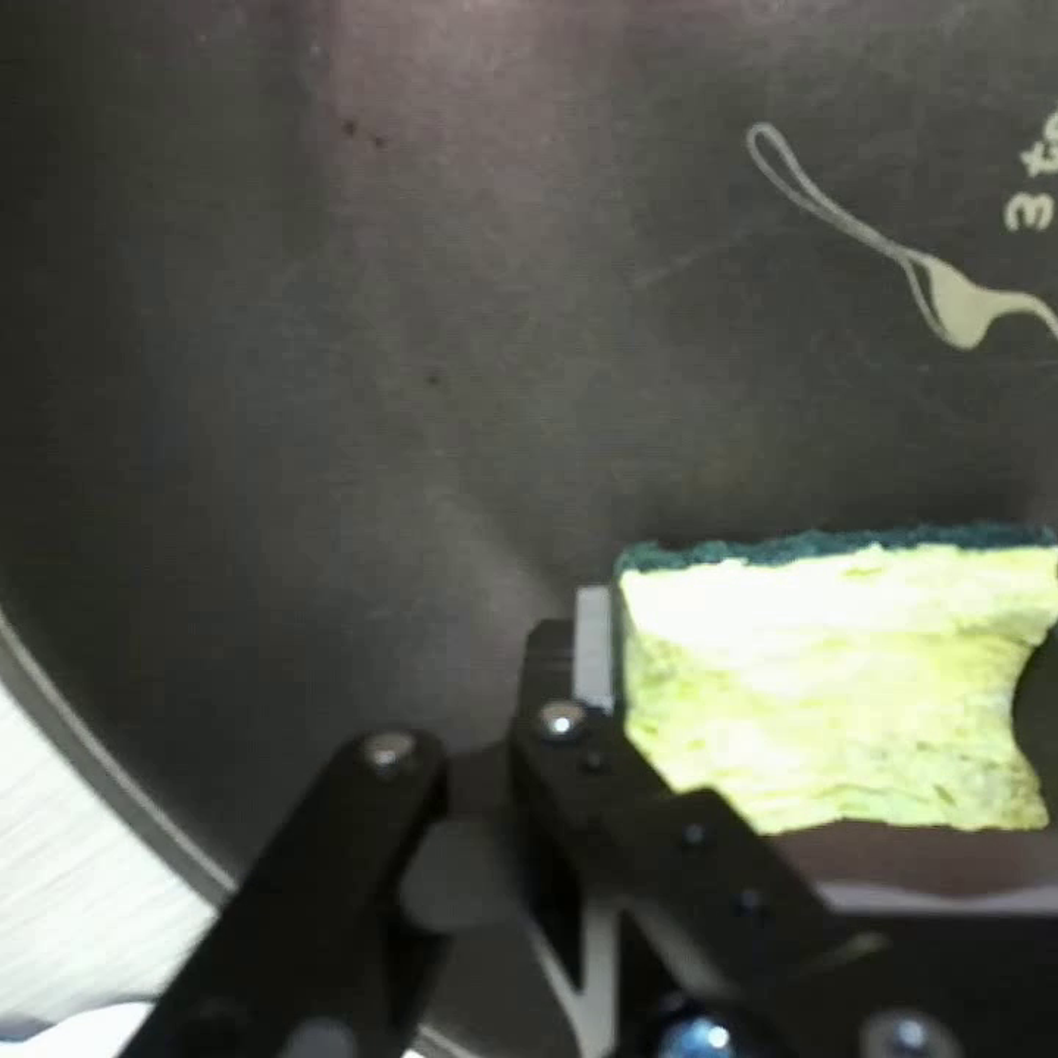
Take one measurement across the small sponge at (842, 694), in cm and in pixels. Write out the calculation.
Real size ≈ 4.2 cm
Edge pixels: (840, 533), (845, 818)
Size in pixels = sqrt((845 - 840)^2 + (818 - 533)^2) = 285 px
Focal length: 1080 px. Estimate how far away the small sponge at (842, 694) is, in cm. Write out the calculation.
Distance from the camera = focal length * real size / size in pixels = 1080 * 4.2 / 285 = 15.9 cm
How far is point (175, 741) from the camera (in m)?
0.146
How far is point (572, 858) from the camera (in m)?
0.107
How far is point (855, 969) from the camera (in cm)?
7.9
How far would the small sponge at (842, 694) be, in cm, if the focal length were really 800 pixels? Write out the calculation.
Distance from the camera = focal length * real size / size in pixels = 800 * 4.2 / 285 = 11.8 cm
